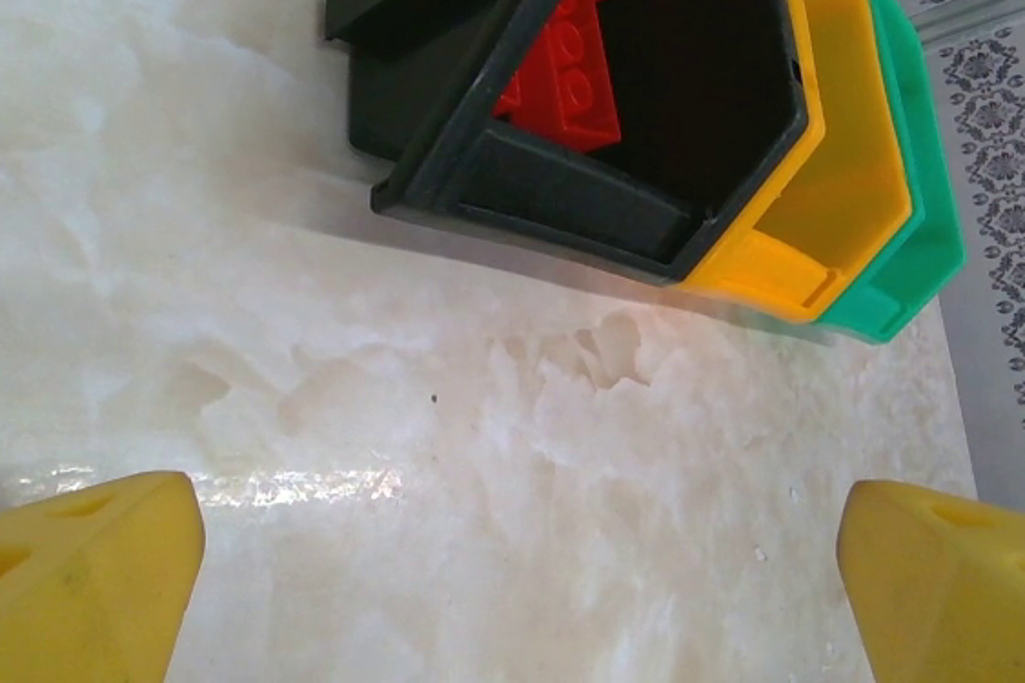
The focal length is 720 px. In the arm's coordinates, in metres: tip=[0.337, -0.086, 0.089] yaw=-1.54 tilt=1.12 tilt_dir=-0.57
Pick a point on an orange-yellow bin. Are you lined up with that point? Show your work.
Orange-yellow bin: pixel (836, 201)
Going straight down, the gripper lands at: (224, 518)
Gap right in the picture ~ 0.231 m
Gap up in the picture ~ 0.138 m
Picture right, in the arm's axes = (cos(yaw), sin(yaw)) = (cos(-1.54), sin(-1.54)) = (0.031, -1.000)
Picture up, in the arm's axes = (-sin(yaw), cos(yaw)) = (1.000, 0.031)
Move = gap right * picture right + gap up * picture up = 0.231 * (0.031, -1.000) + 0.138 * (1.000, 0.031) = (0.145, -0.227) m
New position = tip + move = (0.337, -0.086) + (0.145, -0.227) = (0.482, -0.313) m
Length of the move = sqrt(0.145**2 + (-0.227)**2) = 0.269 m
Lined up (within 0.02 m)? 0.269 >= 0.02, so no
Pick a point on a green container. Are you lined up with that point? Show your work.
Green container: pixel (923, 254)
Going straight down, the gripper lands at: (224, 518)
Gap right in the picture ~ 0.351 m
Gap up in the picture ~ 0.147 m
Picture right, in the arm's axes = (cos(yaw), sin(yaw)) = (cos(-1.54), sin(-1.54)) = (0.031, -1.000)
Picture up, in the arm's axes = (-sin(yaw), cos(yaw)) = (1.000, 0.031)
Move = gap right * picture right + gap up * picture up = 0.351 * (0.031, -1.000) + 0.147 * (1.000, 0.031) = (0.158, -0.346) m
New position = tip + move = (0.337, -0.086) + (0.158, -0.346) = (0.495, -0.432) m
Length of the move = sqrt(0.158**2 + (-0.346)**2) = 0.380 m
Lined up (within 0.02 m)? 0.380 >= 0.02, so no
